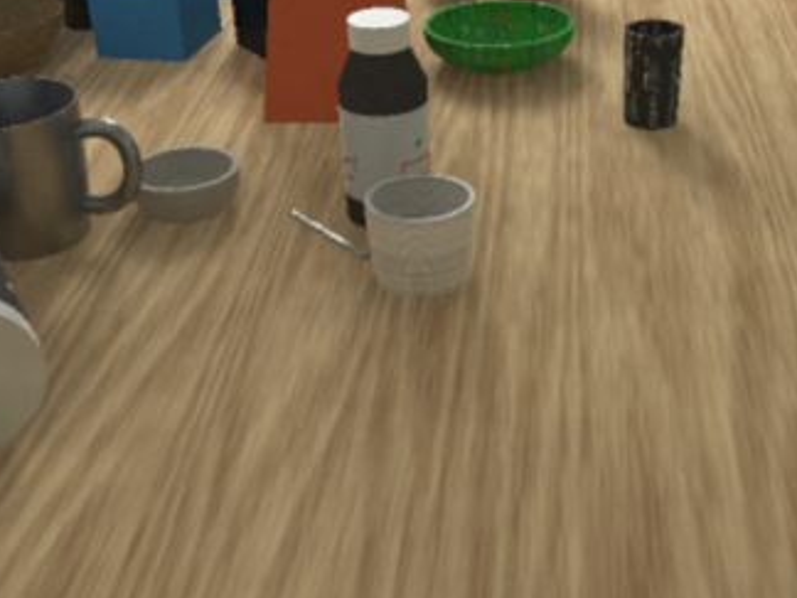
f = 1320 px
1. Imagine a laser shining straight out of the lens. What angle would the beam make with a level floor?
roughly 29°
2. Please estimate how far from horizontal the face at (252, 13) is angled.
roughly 90°
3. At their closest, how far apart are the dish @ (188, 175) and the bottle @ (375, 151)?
roughly 5.8 cm
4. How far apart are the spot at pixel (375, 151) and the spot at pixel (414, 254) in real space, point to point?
roughly 7.7 cm
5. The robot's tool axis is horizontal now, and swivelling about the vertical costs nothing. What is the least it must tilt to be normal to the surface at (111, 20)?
roughly 0°
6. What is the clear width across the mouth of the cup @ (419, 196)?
roughly 4.6 cm
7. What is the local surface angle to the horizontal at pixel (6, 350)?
roughly 90°
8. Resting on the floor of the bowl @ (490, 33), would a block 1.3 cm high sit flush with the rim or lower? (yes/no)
yes
